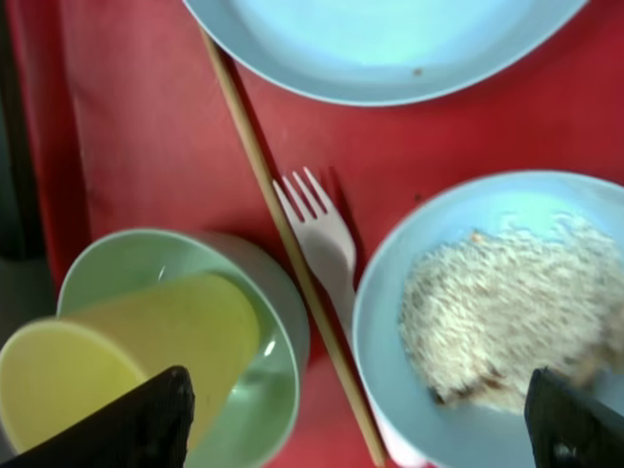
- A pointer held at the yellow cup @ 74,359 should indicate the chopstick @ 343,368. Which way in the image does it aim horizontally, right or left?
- Right
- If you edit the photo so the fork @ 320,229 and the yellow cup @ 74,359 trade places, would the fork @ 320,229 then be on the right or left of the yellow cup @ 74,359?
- Left
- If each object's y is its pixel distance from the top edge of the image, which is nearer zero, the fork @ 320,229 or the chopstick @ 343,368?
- The fork
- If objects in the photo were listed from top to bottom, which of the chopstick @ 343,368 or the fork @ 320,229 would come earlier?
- The fork
